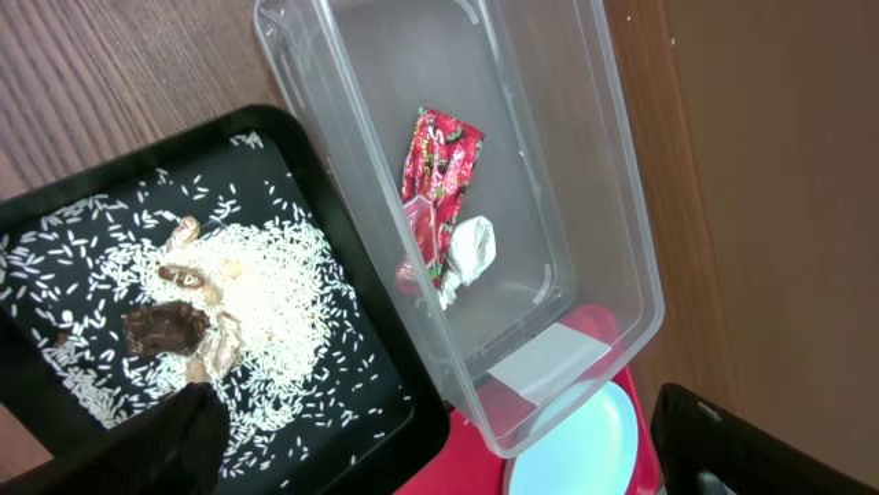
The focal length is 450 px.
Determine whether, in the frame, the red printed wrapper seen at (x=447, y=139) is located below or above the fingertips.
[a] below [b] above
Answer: b
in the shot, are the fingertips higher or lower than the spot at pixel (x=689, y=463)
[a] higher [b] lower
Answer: a
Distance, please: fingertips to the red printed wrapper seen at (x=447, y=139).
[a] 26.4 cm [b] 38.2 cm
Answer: a
